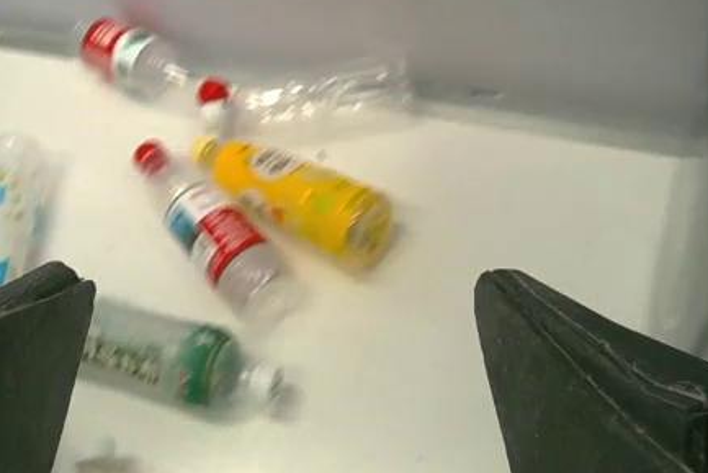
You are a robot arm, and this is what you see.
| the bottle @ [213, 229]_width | 0.056 m |
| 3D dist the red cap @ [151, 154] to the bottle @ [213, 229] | 0.141 m |
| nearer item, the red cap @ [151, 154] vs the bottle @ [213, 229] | the bottle |
